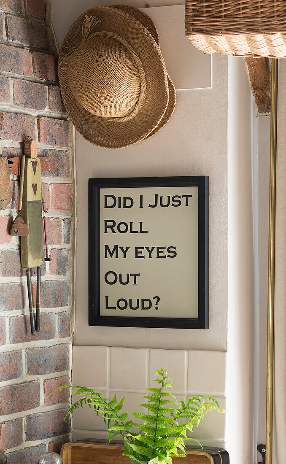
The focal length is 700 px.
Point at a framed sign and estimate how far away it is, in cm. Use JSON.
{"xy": [148, 252], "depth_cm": 176.9}
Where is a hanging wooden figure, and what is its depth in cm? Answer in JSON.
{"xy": [32, 222], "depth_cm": 169.6}
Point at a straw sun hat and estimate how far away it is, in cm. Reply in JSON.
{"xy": [115, 77], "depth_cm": 164.4}
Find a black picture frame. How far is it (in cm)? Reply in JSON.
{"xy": [201, 252], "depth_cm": 172.7}
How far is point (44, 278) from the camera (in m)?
1.756
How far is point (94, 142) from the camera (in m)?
1.777
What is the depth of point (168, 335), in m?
1.756
